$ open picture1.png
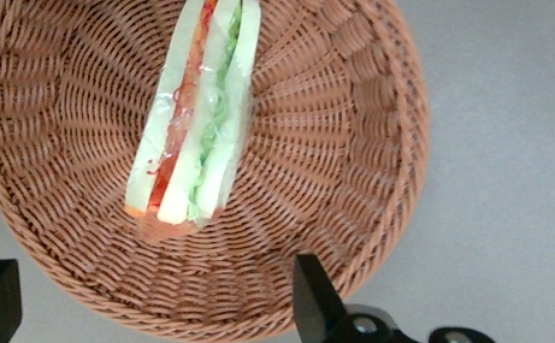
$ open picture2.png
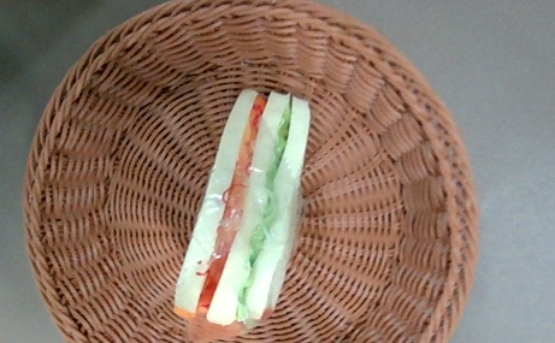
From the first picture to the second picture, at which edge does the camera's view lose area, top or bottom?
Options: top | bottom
bottom
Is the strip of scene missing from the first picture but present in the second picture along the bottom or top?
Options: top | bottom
top
